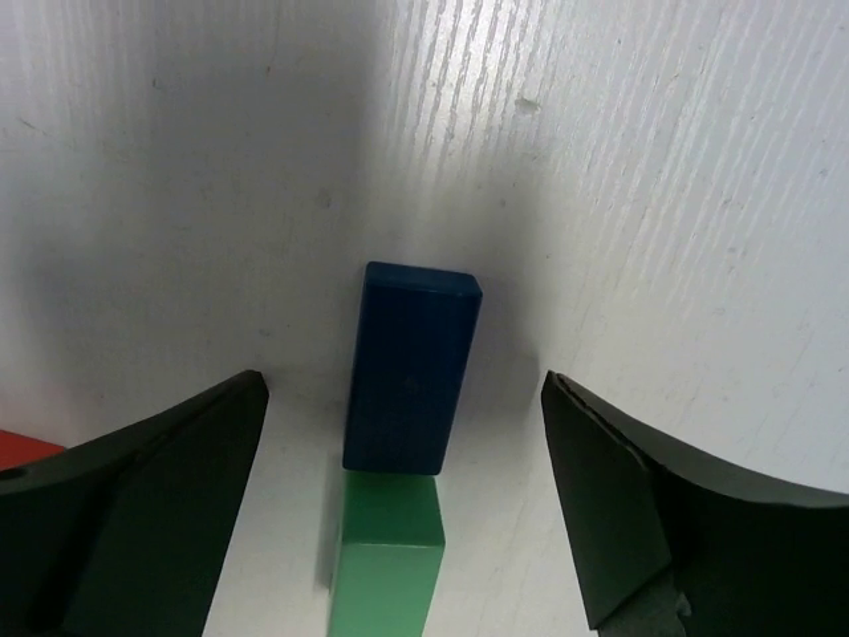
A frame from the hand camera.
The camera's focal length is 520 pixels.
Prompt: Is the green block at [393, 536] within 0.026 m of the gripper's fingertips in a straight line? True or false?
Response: False.

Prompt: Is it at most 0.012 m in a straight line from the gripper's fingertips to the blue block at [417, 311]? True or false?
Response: False.

